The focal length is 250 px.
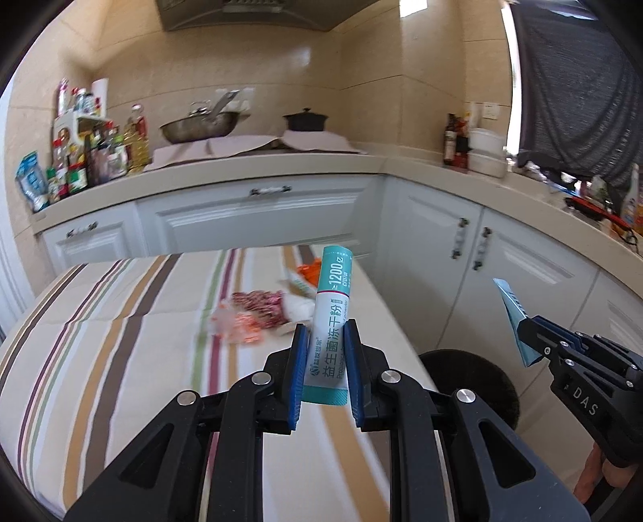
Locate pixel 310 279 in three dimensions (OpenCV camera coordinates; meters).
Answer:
(-0.022, 0.015, 0.365)

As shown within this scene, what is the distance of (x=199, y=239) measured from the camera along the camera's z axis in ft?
2.114

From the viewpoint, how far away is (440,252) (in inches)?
26.71

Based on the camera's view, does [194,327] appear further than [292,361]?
Yes

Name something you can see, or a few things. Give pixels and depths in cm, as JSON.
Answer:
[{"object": "teal sachet", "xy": [331, 321], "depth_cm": 12.1}, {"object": "striped table", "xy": [121, 321], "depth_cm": 26.7}]

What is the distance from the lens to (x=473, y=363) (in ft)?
1.501

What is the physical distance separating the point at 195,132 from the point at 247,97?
39.6 centimetres

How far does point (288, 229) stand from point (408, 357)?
0.587 meters

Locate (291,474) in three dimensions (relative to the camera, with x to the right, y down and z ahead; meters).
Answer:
(-0.026, 0.161, 0.143)

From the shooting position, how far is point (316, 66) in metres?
0.969

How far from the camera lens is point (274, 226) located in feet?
2.403

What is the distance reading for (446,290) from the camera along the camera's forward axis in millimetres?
681

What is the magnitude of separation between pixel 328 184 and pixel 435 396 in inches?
29.13

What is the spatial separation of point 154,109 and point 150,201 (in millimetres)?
681

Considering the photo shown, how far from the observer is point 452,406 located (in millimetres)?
62

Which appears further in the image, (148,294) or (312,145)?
(312,145)

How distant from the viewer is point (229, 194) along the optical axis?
0.623 metres

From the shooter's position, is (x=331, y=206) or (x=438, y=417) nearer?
(x=438, y=417)
